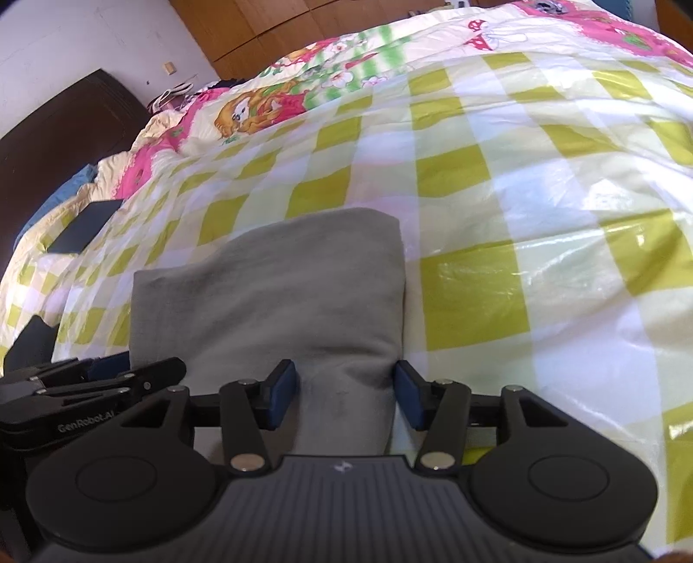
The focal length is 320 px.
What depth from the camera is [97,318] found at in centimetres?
33.0

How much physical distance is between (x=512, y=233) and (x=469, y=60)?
1.102ft

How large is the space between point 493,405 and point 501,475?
1.48 inches

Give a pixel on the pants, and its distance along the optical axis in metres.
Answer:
(277, 295), 0.169 metres

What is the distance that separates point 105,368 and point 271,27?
227.9 cm

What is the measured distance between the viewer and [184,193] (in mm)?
392

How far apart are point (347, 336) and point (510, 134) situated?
0.21 meters

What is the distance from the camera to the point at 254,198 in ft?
0.99

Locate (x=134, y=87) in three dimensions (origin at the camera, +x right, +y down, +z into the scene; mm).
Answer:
(-1127, -1109, 1231)

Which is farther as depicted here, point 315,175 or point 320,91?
point 320,91

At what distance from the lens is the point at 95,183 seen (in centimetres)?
77.1

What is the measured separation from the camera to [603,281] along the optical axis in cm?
11.7

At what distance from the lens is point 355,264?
0.17m

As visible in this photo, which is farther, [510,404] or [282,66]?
[282,66]

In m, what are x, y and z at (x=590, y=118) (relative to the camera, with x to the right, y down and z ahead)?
(0.210, -0.144, 0.181)

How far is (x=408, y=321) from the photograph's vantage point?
0.16 m

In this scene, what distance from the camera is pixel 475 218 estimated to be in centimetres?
18.0

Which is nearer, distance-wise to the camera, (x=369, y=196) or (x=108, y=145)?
(x=369, y=196)
